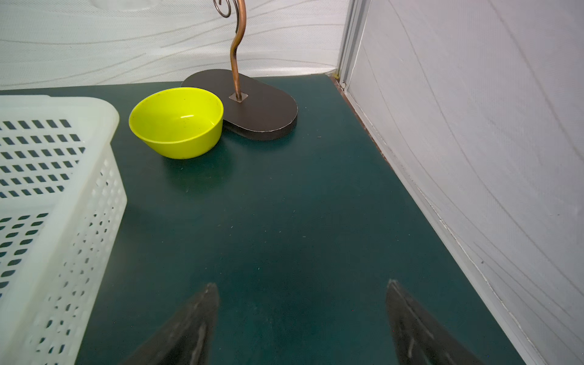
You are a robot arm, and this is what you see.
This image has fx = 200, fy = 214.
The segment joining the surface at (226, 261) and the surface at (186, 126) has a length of 22 cm.
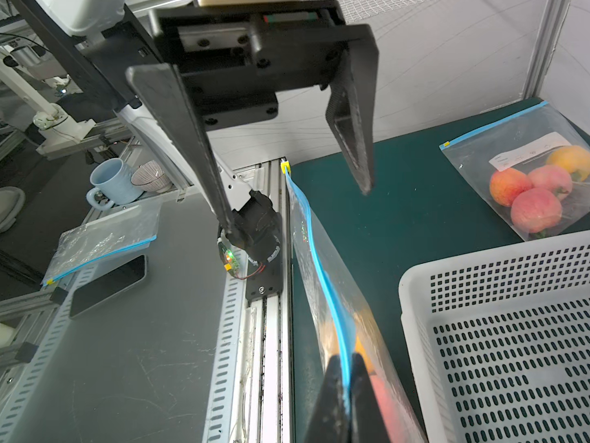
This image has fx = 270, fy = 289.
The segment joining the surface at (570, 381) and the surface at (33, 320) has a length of 99 cm.
